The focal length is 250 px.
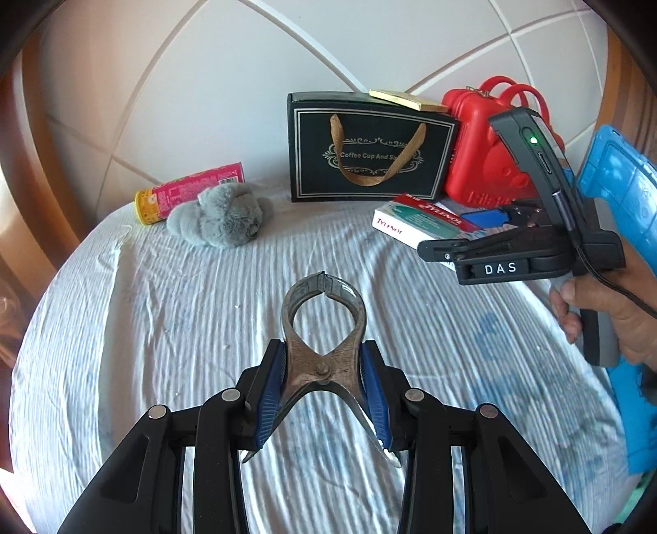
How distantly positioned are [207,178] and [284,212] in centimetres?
15.1

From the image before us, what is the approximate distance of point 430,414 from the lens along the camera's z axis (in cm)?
6.6

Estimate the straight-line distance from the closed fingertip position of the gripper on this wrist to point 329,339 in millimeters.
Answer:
140

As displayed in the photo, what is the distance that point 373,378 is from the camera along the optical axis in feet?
0.30

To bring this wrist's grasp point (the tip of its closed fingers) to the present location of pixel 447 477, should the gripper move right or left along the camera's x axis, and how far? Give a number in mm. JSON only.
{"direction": "right", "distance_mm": 30}

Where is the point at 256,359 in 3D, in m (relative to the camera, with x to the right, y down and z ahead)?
(-0.070, 0.081, 0.248)

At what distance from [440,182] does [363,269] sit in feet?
0.82

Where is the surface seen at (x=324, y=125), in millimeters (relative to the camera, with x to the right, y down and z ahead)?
(0, -228, 323)

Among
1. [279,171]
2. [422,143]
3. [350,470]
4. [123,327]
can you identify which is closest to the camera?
[350,470]

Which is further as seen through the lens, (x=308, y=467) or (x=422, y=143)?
(x=422, y=143)

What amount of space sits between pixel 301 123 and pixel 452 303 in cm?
32.7

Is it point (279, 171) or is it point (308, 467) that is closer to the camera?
point (308, 467)

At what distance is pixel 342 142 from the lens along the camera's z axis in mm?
330

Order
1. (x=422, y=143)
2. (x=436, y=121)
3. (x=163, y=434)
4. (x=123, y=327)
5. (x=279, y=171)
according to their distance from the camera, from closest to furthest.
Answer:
(x=163, y=434), (x=123, y=327), (x=436, y=121), (x=422, y=143), (x=279, y=171)

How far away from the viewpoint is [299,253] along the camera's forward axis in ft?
1.14

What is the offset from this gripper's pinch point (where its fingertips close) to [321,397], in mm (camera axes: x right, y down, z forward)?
(-3, 77, 96)

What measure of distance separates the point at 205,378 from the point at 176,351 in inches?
2.05

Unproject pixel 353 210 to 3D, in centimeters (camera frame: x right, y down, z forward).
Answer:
(4.9, -12.0, 41.8)

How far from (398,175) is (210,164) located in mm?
377

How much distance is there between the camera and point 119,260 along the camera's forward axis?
12.65 inches

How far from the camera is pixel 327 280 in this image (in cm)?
14.6

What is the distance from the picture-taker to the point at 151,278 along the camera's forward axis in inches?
12.30

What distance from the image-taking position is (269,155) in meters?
0.47

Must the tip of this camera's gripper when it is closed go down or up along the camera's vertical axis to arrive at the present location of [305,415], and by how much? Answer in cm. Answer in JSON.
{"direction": "down", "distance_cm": 9.1}

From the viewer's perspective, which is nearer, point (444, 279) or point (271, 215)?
point (444, 279)

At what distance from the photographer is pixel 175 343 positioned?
9.93 inches
